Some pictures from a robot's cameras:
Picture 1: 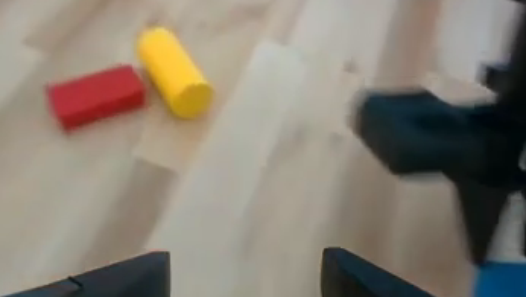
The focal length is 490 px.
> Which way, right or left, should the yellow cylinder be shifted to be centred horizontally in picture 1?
Right
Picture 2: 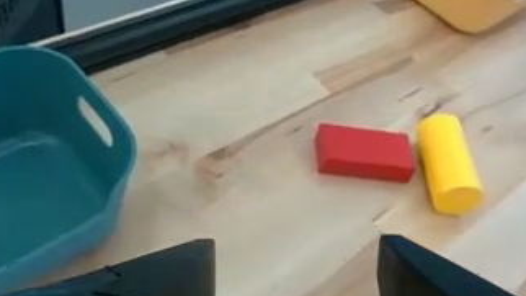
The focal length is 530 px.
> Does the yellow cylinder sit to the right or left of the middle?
Right
